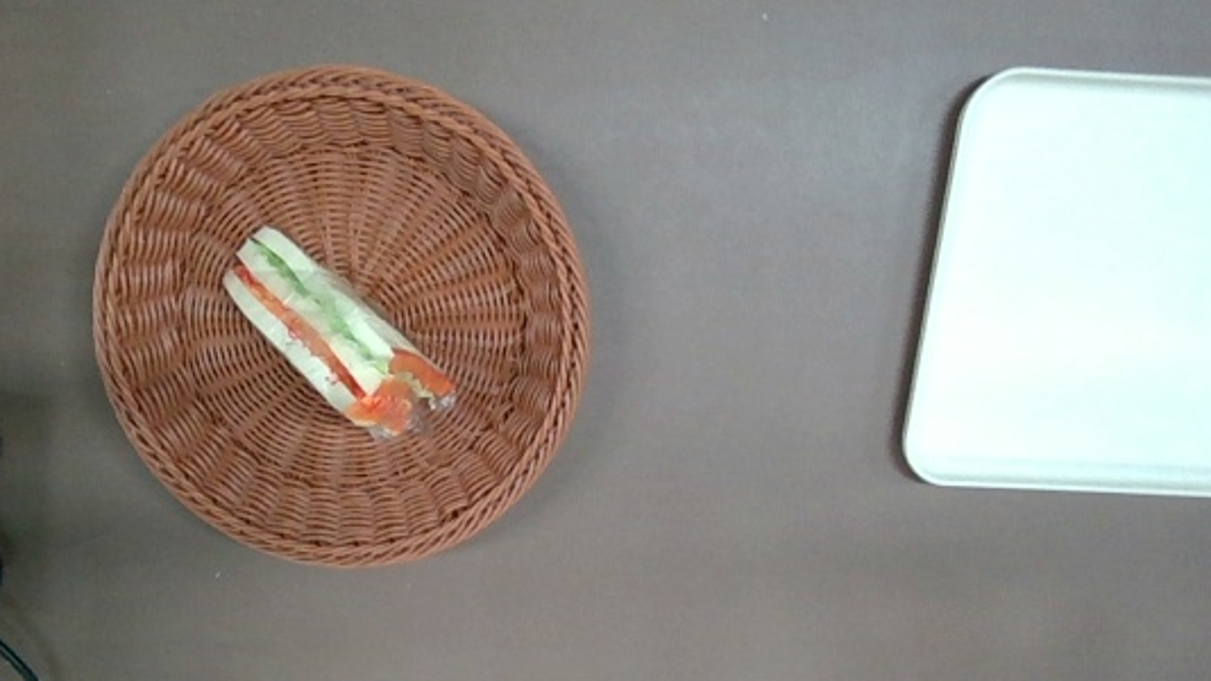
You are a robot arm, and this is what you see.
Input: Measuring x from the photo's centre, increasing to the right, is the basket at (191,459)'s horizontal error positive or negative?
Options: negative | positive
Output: negative
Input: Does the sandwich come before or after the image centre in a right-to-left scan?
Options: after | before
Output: after
